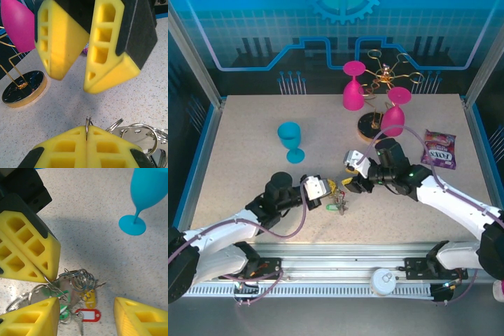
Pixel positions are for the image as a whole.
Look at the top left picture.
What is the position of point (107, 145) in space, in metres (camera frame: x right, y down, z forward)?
(0.013, 0.033, 0.072)

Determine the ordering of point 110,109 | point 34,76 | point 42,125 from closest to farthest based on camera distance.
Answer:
point 110,109
point 42,125
point 34,76

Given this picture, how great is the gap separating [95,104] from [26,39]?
8.52 inches

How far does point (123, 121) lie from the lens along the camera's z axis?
26.7 centimetres

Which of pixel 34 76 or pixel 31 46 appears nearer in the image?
pixel 31 46

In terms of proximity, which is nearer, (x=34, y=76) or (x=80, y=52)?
(x=80, y=52)

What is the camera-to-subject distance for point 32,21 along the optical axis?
0.30m

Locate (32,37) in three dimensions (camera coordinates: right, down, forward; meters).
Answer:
(-0.116, -0.106, 0.309)

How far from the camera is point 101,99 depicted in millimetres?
326

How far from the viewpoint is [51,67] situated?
0.11 m

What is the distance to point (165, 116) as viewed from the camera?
24.6 centimetres

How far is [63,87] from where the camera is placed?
40.6cm

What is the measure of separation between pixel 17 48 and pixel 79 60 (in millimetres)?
217

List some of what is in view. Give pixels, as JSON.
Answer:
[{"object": "keyring", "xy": [87, 122]}]

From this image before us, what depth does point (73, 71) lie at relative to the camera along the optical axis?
0.45 metres

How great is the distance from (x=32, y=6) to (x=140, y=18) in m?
0.82

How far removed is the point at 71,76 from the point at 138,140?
342 millimetres

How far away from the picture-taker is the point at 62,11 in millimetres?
109
